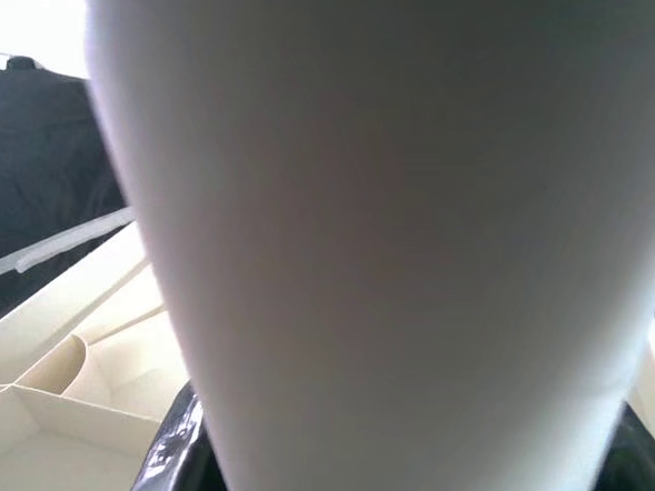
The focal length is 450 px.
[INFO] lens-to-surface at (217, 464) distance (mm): 65
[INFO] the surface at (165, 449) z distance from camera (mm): 63
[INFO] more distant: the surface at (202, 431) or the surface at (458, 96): surface at (202, 431)
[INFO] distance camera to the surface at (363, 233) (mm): 49
